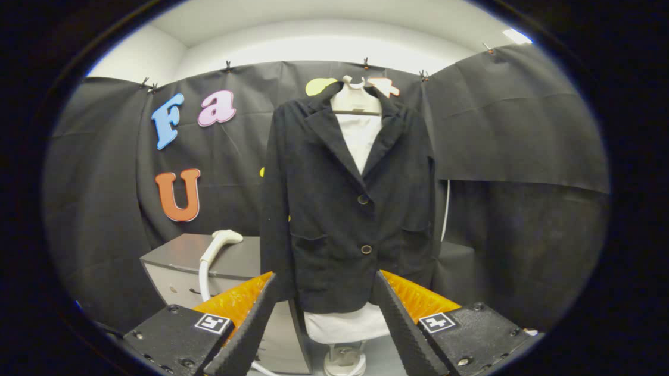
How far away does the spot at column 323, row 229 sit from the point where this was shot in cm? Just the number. 38.1
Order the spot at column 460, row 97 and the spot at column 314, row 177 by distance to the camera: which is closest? spot at column 314, row 177
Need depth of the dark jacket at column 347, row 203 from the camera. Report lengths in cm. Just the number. 39.4
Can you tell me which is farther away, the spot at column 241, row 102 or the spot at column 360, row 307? spot at column 241, row 102
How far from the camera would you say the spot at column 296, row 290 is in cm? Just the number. 38.7
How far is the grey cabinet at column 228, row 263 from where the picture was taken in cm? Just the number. 43.4
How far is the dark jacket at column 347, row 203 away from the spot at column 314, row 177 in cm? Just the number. 9.1
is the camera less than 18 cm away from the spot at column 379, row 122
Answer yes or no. No.
